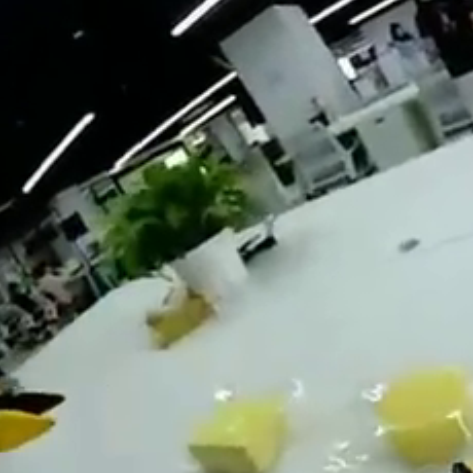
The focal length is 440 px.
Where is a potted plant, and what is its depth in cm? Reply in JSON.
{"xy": [175, 225], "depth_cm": 81.5}
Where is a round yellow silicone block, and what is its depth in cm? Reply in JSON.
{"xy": [426, 406], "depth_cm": 27.9}
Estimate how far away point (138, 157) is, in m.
5.214
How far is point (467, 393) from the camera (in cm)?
26.1
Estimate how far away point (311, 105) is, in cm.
510.1
